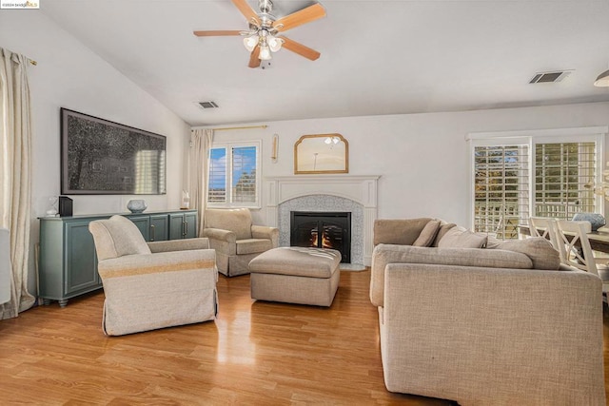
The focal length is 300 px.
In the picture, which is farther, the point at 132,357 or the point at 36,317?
the point at 36,317

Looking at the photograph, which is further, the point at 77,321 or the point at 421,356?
the point at 77,321

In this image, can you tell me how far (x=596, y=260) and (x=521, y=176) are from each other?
1.74 metres

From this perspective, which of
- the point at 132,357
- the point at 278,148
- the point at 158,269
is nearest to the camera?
the point at 132,357

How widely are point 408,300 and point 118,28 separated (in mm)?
3816

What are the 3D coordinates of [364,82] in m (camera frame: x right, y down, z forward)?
(0.78, -1.56, 3.84)

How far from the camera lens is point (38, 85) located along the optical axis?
2.96m

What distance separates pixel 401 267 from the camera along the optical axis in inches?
58.8

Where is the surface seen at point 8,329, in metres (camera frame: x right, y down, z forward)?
(-2.34, 1.00, 2.34)

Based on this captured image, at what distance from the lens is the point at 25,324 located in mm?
2436

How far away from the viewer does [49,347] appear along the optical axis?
2.04 meters

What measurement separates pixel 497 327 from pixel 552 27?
289cm

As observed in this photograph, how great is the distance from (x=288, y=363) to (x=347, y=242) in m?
3.07

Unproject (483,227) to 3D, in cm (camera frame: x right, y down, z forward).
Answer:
(264, 36, 436)

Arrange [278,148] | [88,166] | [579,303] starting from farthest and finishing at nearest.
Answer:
[278,148]
[88,166]
[579,303]

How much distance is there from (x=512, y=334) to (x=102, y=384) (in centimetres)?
212

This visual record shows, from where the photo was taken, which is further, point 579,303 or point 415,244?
point 415,244

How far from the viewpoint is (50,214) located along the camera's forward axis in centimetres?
295

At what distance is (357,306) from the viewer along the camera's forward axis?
2863 mm

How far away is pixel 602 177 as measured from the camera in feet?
12.8

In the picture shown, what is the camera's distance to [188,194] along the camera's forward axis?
531 cm

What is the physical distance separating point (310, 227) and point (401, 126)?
215 centimetres

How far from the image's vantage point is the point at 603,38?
2.81 metres
